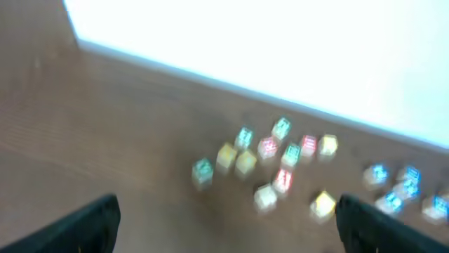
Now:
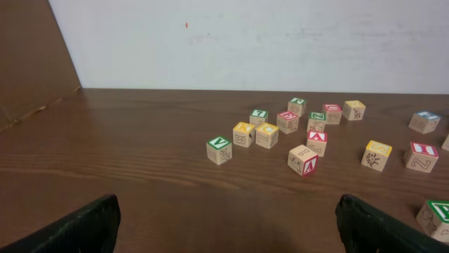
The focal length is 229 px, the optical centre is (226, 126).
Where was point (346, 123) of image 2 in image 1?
[316, 158]
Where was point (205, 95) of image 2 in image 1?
[203, 86]
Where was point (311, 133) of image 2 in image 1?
[281, 172]
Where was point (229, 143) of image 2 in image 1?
[211, 170]
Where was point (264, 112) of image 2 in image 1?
[250, 135]
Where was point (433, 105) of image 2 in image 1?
[393, 154]
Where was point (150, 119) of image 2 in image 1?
[147, 110]
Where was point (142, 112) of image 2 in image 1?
[139, 97]
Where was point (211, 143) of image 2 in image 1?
[197, 166]
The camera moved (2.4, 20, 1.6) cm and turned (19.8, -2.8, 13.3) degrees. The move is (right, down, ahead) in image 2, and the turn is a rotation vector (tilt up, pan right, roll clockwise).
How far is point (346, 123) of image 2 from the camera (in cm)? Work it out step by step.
Match in image 1: (316, 158)
Lens distortion: small
Corrected for the turn = (316, 158) rotated by (-19.8, 2.8, -13.3) degrees = (355, 220)
Disparity in y = 220 − 123 = 97 px
Pixels from centre = 220 − 126 = 94 px
Depth = (focal length × move down − pixels from centre × move ahead) ÷ disparity = (229 × 20 − 94 × 1.6) ÷ 97 = (4580 − 150.4) ÷ 97 = 4429.6 ÷ 97 = 45.7 cm
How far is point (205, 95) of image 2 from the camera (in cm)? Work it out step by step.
Match in image 1: (203, 86)
Lens distortion: small
Corrected for the turn = (203, 86) rotated by (-19.8, 2.8, -13.3) degrees = (215, 170)
Disparity in y = 170 − 95 = 75 px
Pixels from centre = 170 − 126 = 44 px
Depth = (focal length × move down − pixels from centre × move ahead) ÷ disparity = (229 × 20 − 44 × 1.6) ÷ 75 = (4580 − 70.4) ÷ 75 = 4509.6 ÷ 75 = 60.1 cm
